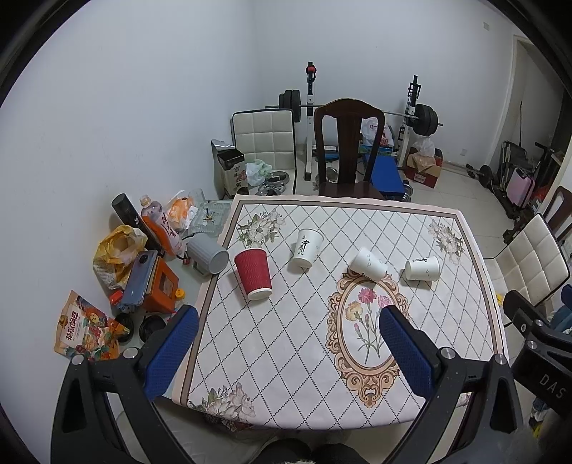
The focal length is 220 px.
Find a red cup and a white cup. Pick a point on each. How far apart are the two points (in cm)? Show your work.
Red cup: at (251, 261), depth: about 52.2 cm
White cup: at (308, 243), depth: about 56.8 cm
Gap in the image plane: about 14.9 cm
Depth gap = 56.8 - 52.2 = 4.6 cm
Total distance = sqrt(gap in the image plane^2 + depth gap^2) = sqrt(14.9^2 + 4.6^2) = 15.6 cm
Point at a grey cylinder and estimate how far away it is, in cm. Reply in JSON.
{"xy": [211, 258], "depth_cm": 54.2}
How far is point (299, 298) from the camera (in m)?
0.54
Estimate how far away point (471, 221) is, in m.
1.60
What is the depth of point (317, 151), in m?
1.22
